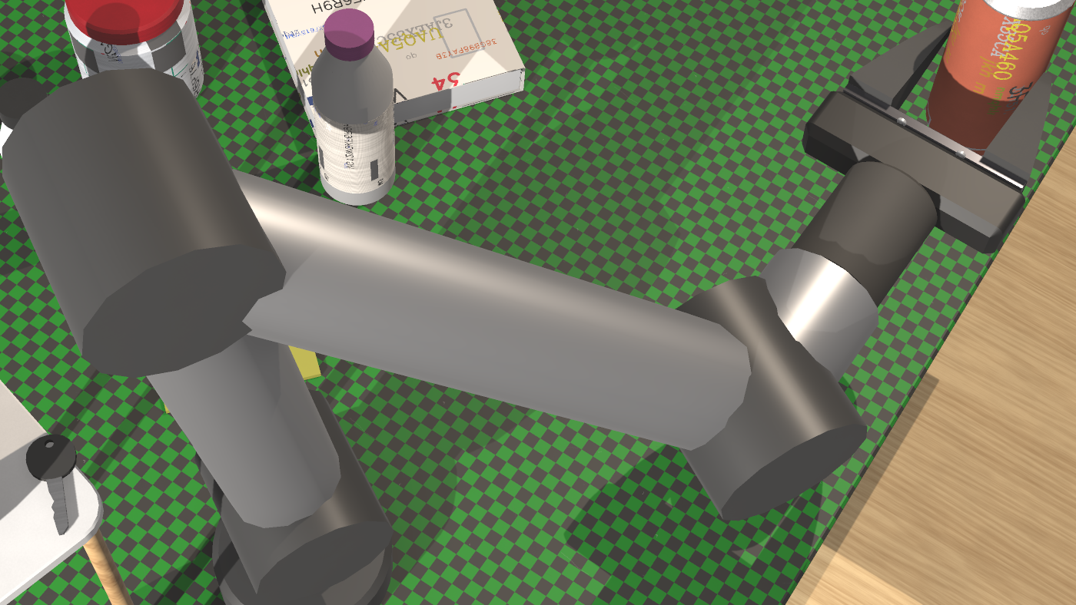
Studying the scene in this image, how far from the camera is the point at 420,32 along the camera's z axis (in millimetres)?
1170

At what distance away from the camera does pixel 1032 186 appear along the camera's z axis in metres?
1.170

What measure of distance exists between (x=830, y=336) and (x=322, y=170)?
450 mm

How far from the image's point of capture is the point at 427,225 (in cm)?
112.5

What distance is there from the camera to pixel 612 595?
1.005 metres

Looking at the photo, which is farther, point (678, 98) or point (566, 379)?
point (678, 98)

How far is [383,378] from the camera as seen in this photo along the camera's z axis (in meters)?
1.067

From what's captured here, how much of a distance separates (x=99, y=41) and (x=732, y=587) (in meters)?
0.529

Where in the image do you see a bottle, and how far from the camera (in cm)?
(353,111), 103.5 cm

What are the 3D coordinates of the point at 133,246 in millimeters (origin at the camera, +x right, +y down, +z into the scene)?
(-141, -19, 581)

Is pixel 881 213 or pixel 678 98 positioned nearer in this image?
pixel 881 213

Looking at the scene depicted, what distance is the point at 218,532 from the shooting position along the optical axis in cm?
97.4

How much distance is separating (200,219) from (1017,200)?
0.424 meters

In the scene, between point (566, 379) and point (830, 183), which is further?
point (830, 183)

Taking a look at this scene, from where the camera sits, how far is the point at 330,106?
1.036 metres

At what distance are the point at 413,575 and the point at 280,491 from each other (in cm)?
20.4

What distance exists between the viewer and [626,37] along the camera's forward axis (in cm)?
121.3

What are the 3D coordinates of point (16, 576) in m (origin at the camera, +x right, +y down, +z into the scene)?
(-0.225, 0.119, 0.721)
